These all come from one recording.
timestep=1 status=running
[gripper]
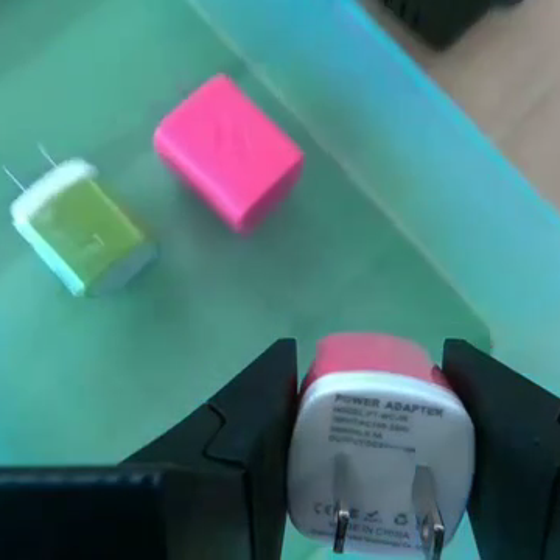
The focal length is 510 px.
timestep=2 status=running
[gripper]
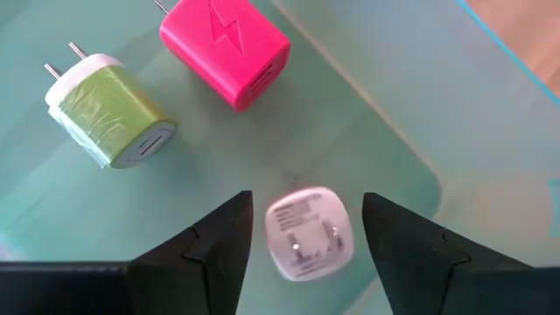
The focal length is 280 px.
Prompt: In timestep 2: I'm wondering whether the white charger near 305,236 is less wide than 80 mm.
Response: yes

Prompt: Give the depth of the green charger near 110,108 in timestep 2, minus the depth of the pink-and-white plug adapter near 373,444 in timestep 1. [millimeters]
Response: 30 mm

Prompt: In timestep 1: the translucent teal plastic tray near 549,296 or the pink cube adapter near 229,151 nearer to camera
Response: the pink cube adapter

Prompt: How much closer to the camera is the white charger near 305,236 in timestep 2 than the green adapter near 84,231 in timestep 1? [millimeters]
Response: 57 mm

